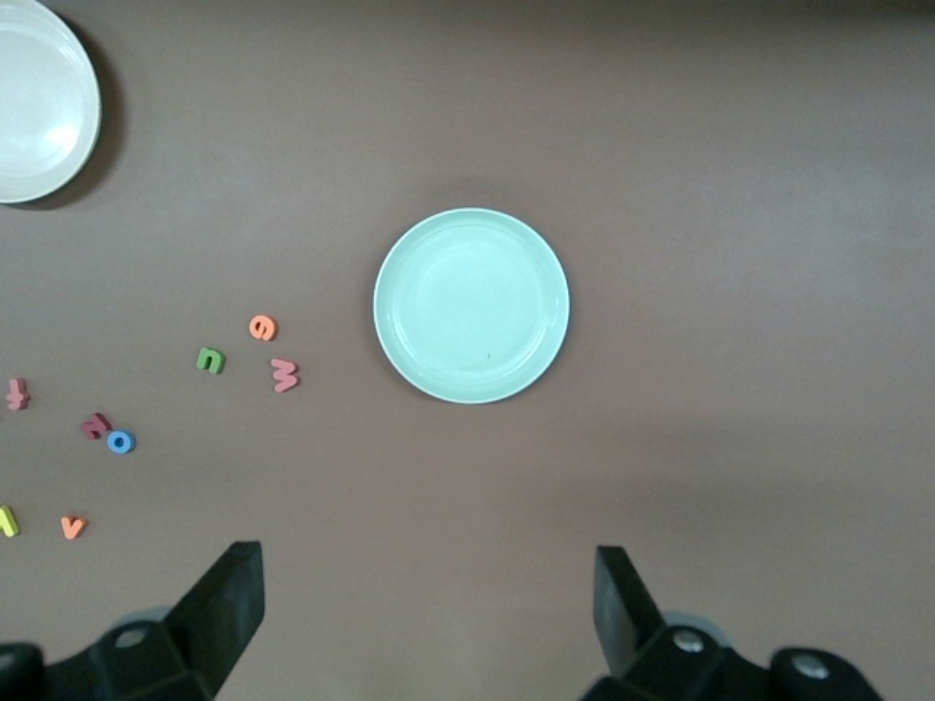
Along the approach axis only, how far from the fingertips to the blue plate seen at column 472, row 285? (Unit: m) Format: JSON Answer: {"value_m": 0.441}
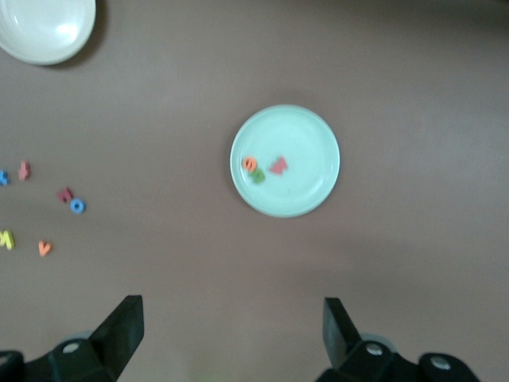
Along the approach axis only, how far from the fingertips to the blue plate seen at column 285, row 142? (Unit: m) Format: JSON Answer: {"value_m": 0.423}
